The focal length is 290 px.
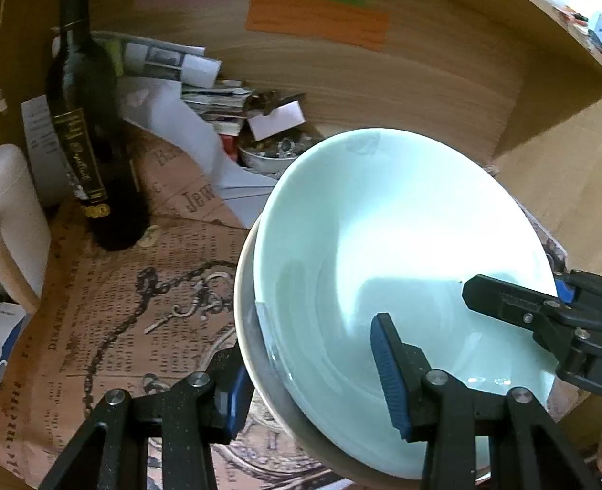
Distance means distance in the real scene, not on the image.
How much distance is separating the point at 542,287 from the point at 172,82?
1.165 ft

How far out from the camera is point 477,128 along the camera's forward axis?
18.38 inches

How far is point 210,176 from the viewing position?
0.320 m

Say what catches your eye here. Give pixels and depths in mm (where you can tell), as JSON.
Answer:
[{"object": "dark wine bottle", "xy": [84, 128], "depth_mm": 180}, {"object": "wooden back wall", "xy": [414, 80], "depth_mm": 404}, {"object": "grey bowl", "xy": [248, 334], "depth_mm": 82}, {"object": "white plastic jug", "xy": [3, 220]}, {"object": "pale green bowl", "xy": [391, 234], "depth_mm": 146}]

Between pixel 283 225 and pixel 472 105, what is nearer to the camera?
pixel 283 225

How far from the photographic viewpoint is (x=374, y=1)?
307 mm

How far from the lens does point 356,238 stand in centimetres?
14.0

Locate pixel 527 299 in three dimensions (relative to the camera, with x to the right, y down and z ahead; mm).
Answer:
(99, 24, 99)

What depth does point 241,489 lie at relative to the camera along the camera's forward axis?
0.134 metres

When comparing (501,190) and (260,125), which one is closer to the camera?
(501,190)

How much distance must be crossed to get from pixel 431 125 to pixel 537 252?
42.9 cm

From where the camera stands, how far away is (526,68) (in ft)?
1.194

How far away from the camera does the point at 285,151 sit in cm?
37.9

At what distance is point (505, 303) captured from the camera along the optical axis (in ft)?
0.345

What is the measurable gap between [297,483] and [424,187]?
19.5cm

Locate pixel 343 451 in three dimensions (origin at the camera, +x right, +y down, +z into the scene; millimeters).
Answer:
(11, 56, 65)

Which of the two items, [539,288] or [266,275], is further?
[539,288]

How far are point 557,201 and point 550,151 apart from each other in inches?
3.54
